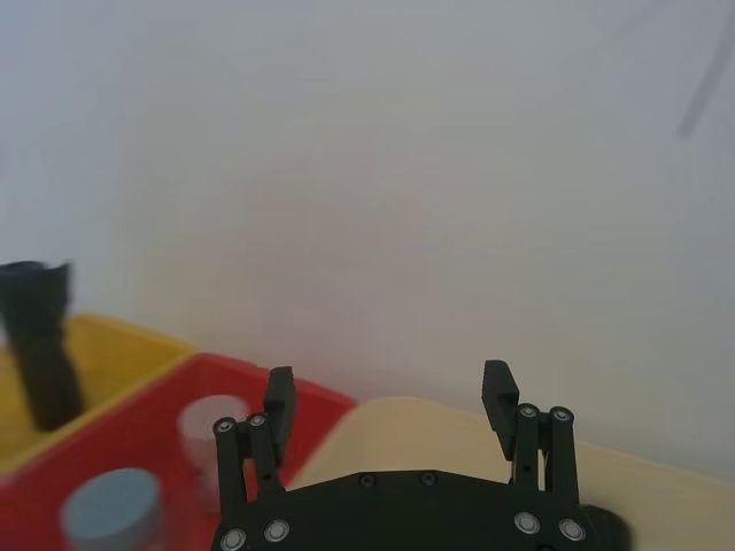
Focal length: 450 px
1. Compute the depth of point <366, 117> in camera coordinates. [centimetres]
Approximately 32.8 cm.
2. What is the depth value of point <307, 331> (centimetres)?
About 43.3 cm.
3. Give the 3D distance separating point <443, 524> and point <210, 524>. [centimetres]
About 29.4 cm.
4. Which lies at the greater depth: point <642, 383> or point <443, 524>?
Probably point <642, 383>.
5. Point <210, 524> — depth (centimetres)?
About 32.8 cm from the camera.
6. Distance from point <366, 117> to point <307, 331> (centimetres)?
Somewhere around 20.6 cm.
